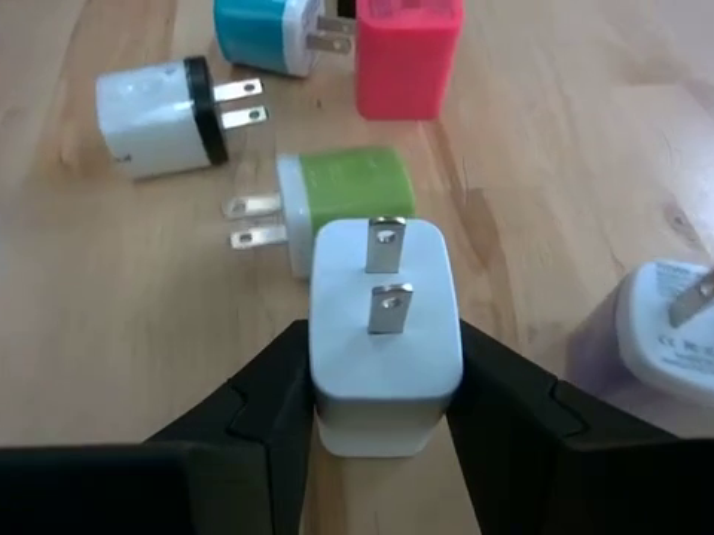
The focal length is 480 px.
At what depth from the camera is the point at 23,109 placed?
17.9cm

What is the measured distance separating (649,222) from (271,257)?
0.401 feet

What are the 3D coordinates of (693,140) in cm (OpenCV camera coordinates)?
(12.4, -4.7, 18.1)

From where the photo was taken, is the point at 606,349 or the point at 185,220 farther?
the point at 185,220

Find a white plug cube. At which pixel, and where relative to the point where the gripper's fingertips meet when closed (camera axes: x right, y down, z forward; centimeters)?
(386,335), offset (-0.2, -0.6, -2.2)

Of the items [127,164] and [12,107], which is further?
[12,107]

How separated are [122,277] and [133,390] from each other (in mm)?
36

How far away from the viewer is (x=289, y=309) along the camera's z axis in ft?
0.456

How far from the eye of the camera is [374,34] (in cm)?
15.3

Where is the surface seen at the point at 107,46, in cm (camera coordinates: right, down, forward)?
(-10.5, -9.3, 20.0)

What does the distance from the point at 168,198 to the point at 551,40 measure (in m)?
0.172

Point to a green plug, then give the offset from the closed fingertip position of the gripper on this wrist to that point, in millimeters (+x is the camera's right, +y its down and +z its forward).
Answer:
[344,189], offset (-11, -38, 16)

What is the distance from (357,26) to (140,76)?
2.75 inches

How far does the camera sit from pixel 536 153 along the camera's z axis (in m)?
0.174

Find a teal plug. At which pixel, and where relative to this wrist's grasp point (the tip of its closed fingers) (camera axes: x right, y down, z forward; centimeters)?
(269,28), offset (-3.9, -10.3, 6.2)

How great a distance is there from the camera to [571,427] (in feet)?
0.203

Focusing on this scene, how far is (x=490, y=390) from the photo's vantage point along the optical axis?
7.7 cm

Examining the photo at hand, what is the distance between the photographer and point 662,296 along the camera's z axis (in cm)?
10.4

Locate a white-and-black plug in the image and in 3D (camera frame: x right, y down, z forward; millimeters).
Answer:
(161,116), at (-58, -45, 142)

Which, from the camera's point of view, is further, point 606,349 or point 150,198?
point 150,198

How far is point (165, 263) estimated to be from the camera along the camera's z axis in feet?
0.478

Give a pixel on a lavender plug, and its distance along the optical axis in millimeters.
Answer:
(693, 335), 100 millimeters

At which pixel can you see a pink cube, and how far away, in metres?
[411,60], 0.159 metres
